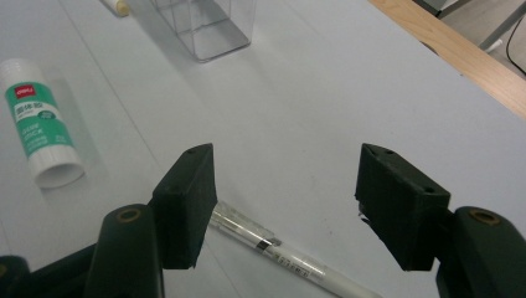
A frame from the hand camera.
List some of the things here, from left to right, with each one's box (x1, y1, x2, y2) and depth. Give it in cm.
- green white glue stick: [0, 58, 84, 187], 15.6 cm
- clear plastic container: [151, 0, 256, 62], 21.5 cm
- clear white pen: [210, 201, 381, 298], 17.3 cm

